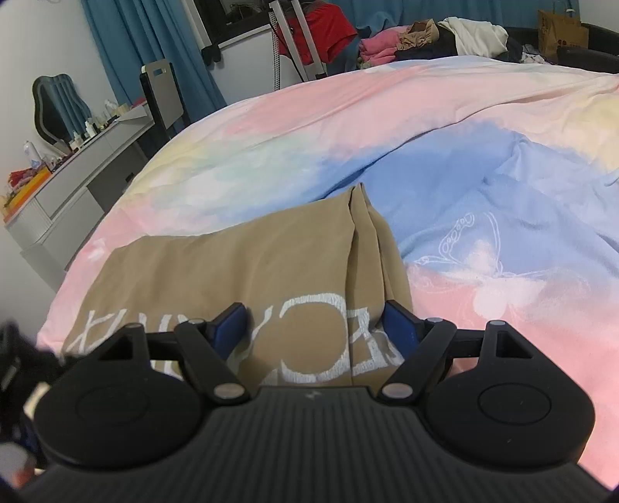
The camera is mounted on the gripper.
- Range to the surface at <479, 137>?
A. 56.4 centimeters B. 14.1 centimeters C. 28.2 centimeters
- C
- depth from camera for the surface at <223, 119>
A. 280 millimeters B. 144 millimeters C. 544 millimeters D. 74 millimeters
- C
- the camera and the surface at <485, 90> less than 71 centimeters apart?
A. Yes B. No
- A
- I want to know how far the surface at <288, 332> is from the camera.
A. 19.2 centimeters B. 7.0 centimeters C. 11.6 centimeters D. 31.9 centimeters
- C
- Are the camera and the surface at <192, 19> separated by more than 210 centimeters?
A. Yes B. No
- B
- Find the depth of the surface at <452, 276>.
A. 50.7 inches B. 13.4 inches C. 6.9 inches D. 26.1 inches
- C
